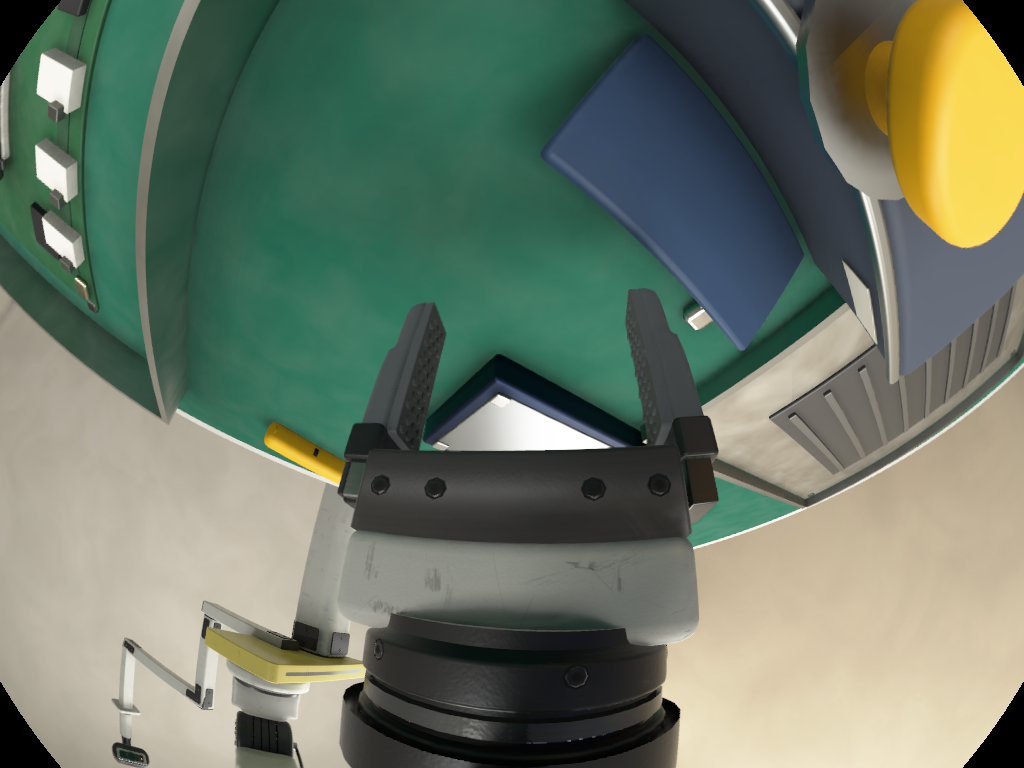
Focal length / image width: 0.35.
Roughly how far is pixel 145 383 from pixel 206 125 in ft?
0.981

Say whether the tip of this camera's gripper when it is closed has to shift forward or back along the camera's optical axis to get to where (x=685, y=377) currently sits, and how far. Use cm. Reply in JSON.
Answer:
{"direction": "back", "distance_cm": 3.9}

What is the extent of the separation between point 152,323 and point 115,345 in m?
0.205

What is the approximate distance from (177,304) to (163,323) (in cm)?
1.8

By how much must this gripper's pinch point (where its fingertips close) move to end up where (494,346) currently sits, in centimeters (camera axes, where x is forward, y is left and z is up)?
(8.1, 1.7, -0.5)

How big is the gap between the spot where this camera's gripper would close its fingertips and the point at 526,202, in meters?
0.051

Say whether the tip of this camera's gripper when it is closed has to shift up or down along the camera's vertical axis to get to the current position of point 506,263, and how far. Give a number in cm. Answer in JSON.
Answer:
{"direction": "up", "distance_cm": 3.1}

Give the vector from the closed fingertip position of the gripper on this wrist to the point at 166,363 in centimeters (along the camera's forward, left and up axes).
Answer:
(5.7, 27.5, -1.1)

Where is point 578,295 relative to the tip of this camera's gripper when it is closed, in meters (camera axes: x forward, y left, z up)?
(0.048, -0.027, 0.018)

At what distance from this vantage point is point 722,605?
2.899 feet

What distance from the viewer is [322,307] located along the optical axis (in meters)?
0.187

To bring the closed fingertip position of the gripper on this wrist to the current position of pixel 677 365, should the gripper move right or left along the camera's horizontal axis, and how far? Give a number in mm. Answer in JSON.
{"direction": "right", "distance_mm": 39}

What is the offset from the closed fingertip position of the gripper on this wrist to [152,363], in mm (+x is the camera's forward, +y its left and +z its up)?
(34, 264, -12)

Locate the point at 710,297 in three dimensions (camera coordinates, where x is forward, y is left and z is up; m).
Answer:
(0.126, -0.080, 0.035)

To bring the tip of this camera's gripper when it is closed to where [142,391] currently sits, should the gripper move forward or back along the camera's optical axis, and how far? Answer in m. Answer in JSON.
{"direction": "forward", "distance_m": 0.092}

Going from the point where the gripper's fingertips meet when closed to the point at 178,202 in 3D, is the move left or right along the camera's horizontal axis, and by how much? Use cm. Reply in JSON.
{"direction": "left", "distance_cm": 16.9}

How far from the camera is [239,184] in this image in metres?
0.121

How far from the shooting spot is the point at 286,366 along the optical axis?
231mm

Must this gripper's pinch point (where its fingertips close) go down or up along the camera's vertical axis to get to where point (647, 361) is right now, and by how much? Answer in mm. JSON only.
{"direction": "down", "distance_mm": 20}

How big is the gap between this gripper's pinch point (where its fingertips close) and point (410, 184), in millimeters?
77
